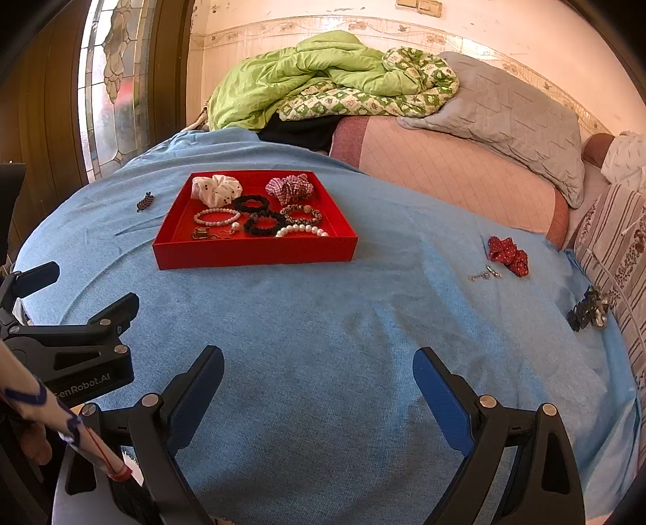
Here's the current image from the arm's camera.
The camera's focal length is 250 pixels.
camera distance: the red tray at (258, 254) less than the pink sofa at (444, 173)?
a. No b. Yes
b
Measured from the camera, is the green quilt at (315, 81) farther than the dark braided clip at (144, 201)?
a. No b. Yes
b
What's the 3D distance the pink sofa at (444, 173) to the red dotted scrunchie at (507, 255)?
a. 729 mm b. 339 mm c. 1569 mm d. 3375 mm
b
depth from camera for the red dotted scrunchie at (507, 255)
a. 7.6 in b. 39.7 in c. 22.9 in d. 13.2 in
d
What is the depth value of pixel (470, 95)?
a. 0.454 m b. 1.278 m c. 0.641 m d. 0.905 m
a
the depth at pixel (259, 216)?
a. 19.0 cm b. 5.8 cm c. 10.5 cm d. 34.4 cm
d
